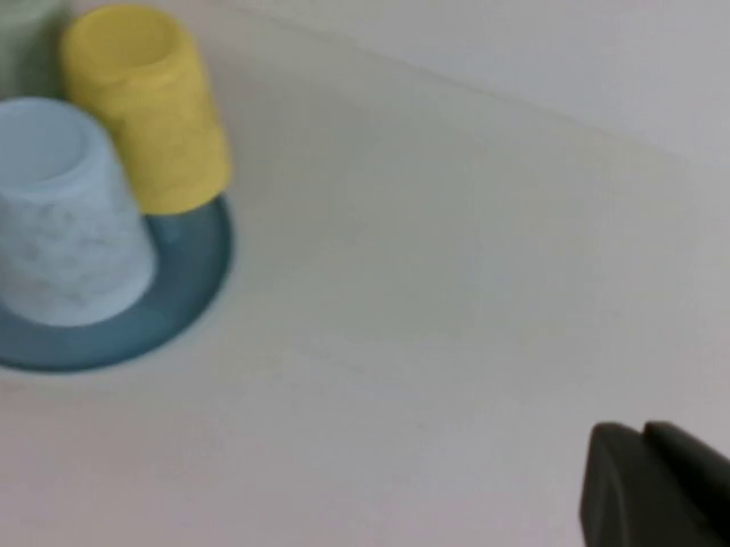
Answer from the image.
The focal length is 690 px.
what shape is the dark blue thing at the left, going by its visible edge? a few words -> round and flat, like a disc
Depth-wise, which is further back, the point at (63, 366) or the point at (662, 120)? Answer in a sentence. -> The farther one is the point at (662, 120).
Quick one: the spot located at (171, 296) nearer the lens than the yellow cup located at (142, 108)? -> No
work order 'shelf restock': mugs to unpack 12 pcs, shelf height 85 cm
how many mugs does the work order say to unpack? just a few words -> 12 pcs
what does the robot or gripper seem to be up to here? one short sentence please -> it seems to be handling or arranging items on a tabletop, though nothing is visibly being held.
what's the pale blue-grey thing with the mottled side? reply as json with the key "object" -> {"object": "cup"}
